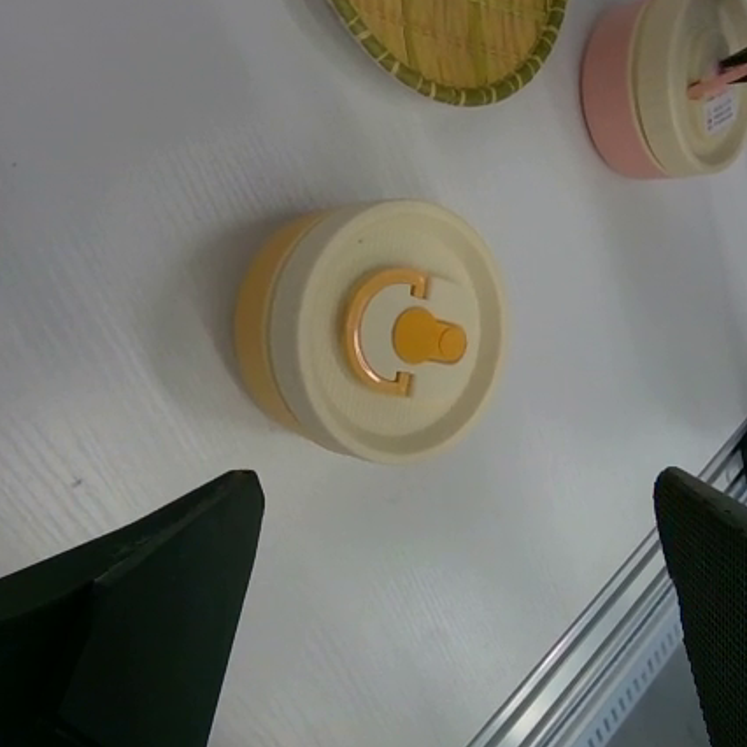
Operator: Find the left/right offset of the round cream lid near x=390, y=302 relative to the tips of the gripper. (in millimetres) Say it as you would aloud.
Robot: left by twenty-six millimetres
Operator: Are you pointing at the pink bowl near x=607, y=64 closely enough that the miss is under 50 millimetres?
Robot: no
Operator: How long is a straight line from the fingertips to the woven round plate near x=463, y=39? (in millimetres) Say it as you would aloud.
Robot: two hundred ninety-six millimetres
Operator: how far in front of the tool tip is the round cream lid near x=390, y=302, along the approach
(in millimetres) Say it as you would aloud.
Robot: one hundred thirty-five millimetres
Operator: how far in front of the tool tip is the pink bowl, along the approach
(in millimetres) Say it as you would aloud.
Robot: three hundred thirty-seven millimetres
